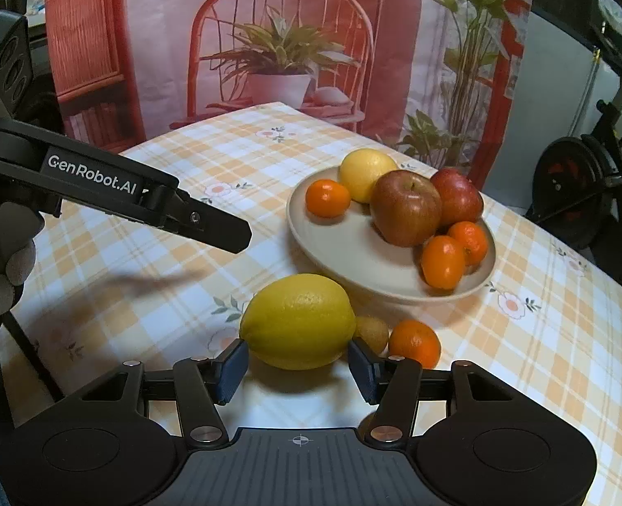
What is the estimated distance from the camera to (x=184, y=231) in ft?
0.458

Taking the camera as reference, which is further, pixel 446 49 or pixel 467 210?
pixel 446 49

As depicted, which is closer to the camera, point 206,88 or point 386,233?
point 386,233

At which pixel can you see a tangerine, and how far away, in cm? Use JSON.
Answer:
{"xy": [414, 343], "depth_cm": 16.7}

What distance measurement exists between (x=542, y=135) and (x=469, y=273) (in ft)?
4.531

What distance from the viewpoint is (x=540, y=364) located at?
0.183 meters

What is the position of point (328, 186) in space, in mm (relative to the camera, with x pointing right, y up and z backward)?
(16, 60, -275)

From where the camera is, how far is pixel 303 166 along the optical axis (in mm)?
380

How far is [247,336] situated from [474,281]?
18.3cm

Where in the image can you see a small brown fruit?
(371, 332)

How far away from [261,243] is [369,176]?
0.117m

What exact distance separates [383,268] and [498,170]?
1.336 meters

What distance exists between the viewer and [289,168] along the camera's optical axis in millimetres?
373

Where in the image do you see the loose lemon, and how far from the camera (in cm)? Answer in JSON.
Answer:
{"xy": [298, 321], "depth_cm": 12.9}

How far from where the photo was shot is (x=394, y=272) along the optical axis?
0.244 meters

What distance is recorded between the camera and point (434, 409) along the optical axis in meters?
0.157

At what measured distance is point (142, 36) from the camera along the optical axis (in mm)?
447

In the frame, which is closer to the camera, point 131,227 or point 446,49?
point 131,227

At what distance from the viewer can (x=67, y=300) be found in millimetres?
201

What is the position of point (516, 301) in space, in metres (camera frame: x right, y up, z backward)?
(0.190, -0.041, -0.233)
